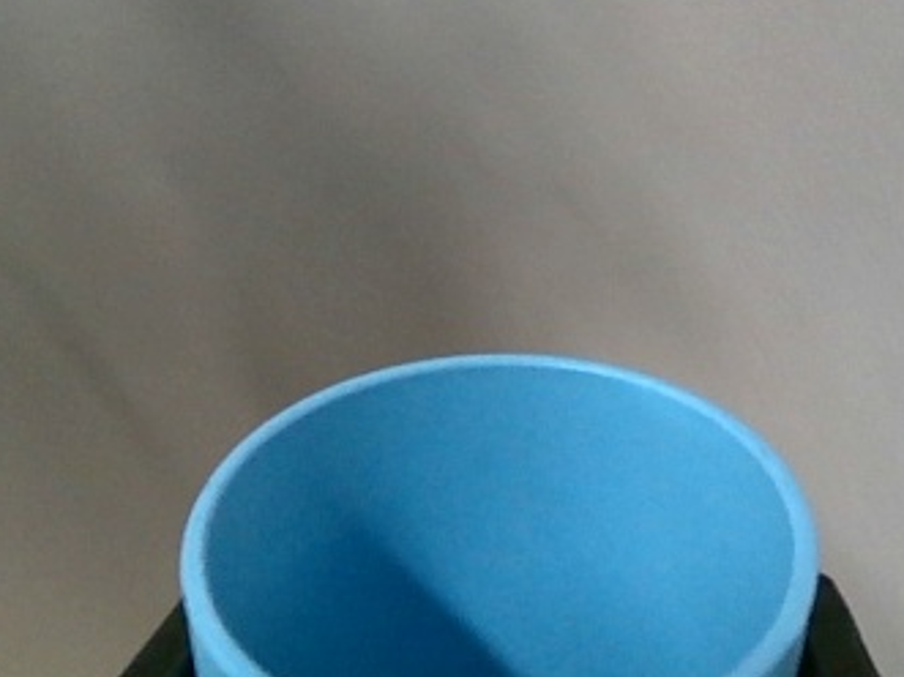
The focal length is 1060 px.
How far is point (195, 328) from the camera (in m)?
0.316
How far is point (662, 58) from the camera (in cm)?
29.2
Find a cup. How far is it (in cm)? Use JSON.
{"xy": [501, 591], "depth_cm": 16.9}
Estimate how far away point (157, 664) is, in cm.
12.9
